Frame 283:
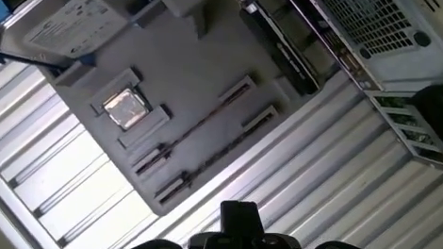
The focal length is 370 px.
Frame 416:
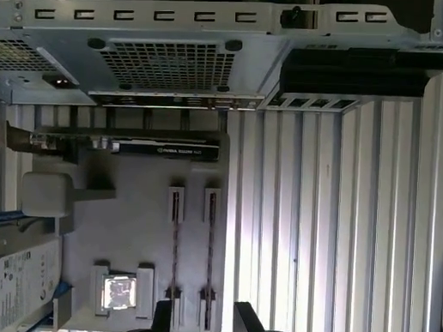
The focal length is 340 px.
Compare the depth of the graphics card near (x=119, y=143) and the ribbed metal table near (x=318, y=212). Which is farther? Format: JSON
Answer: {"value": "ribbed metal table"}
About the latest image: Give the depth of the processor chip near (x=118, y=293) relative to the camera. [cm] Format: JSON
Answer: {"value_cm": 35.0}
